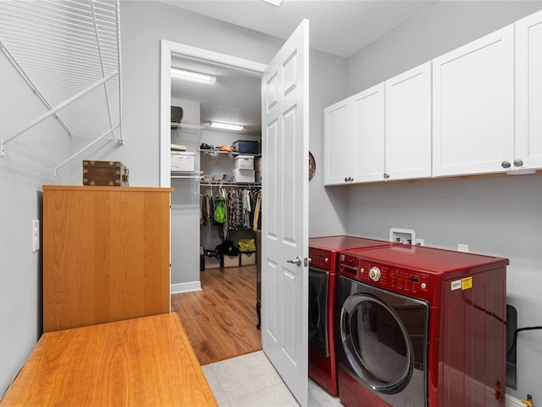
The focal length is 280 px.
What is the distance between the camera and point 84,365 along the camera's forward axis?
954mm

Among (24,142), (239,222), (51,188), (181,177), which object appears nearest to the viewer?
(24,142)

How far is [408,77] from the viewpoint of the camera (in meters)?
1.89

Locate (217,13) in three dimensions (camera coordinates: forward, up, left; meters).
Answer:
(2.25, 1.51, 0.42)

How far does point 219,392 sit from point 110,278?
1.13 meters

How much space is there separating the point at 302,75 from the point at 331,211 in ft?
4.93

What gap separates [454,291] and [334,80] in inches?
91.0

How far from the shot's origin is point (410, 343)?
4.30 feet

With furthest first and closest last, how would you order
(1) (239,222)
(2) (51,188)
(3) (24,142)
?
1. (1) (239,222)
2. (2) (51,188)
3. (3) (24,142)

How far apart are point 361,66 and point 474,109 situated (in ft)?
4.93

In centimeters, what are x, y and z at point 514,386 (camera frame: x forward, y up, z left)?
(159, -109, -145)

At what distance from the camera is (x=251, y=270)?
5274 mm

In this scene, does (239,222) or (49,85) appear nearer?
(49,85)

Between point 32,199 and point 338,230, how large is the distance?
2368mm

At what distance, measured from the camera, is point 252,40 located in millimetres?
2459

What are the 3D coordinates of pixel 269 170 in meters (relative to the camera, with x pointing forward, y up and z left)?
(2.18, 0.26, 0.01)

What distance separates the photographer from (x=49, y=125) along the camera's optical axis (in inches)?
52.9

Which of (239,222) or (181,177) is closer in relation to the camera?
(181,177)

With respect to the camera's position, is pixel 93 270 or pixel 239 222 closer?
pixel 93 270

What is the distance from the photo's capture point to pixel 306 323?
164 cm

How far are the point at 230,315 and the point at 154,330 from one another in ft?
6.71

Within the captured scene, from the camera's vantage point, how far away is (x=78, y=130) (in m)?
1.91

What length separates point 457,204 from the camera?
1.90m
